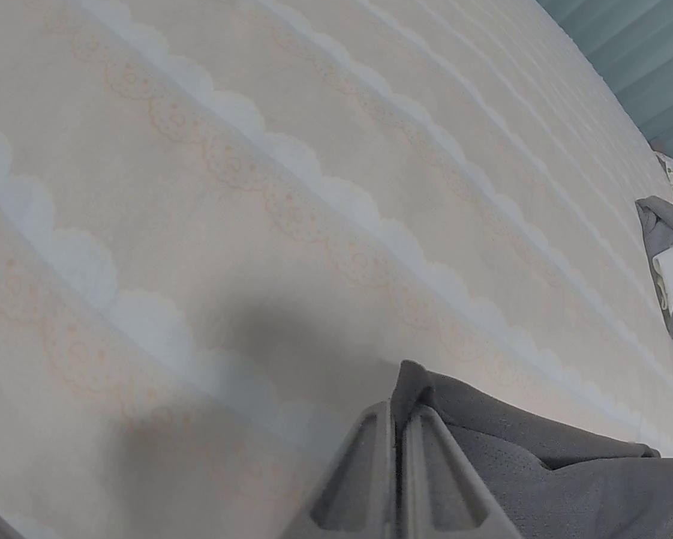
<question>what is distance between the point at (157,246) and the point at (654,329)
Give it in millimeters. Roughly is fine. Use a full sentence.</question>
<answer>Going straight from the point at (157,246) to the point at (654,329) covers 449 millimetres.</answer>
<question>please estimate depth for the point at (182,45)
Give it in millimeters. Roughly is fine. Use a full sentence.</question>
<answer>From the lens, the point at (182,45) is about 112 millimetres away.</answer>
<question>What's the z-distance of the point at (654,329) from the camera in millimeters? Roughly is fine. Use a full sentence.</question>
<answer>From the viewpoint of this photo, the point at (654,329) is 240 millimetres away.</answer>
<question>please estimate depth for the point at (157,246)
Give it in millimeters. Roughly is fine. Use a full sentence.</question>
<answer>The depth of the point at (157,246) is 91 millimetres.</answer>
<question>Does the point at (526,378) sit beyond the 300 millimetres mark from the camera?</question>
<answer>No</answer>
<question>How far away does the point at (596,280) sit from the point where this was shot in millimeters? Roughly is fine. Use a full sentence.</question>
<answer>The point at (596,280) is at a depth of 197 millimetres.</answer>
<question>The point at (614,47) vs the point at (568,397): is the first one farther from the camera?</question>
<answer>Yes</answer>
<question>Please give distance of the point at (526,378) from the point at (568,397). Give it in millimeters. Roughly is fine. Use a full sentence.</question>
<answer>The 3D distance between the point at (526,378) and the point at (568,397) comes to 46 millimetres.</answer>
